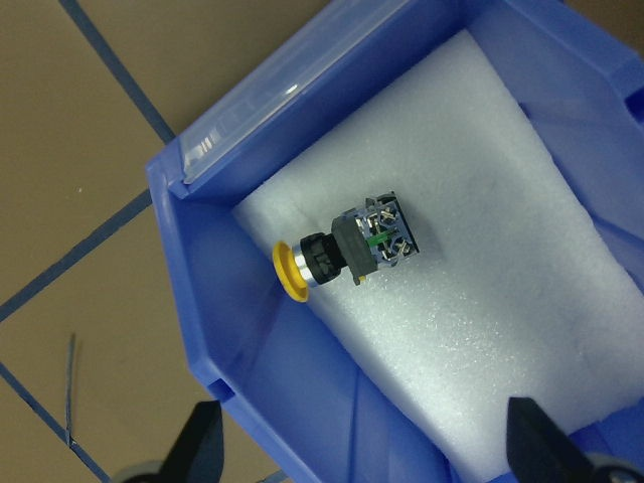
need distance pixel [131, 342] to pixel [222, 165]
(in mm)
178 mm
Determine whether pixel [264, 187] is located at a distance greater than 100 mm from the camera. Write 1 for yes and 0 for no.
1
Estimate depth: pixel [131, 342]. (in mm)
334 mm
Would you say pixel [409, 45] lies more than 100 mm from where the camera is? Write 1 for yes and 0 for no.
1
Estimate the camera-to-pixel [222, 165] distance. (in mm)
227 mm
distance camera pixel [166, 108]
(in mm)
283 mm
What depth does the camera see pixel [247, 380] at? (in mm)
197 mm
